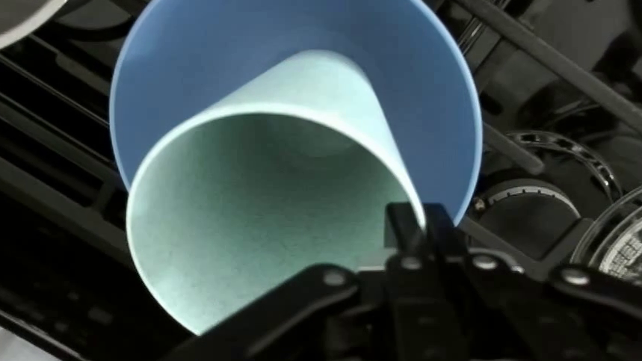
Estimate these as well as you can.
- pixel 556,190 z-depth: 34.3 cm
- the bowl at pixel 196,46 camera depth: 27.4 cm
